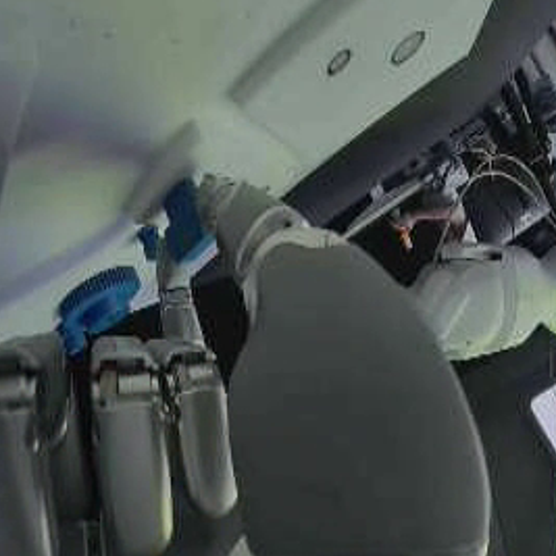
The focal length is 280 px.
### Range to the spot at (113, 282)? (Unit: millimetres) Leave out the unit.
162

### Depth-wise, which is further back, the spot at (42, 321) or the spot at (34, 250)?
spot at (42, 321)

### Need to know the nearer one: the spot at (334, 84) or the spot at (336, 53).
spot at (336, 53)

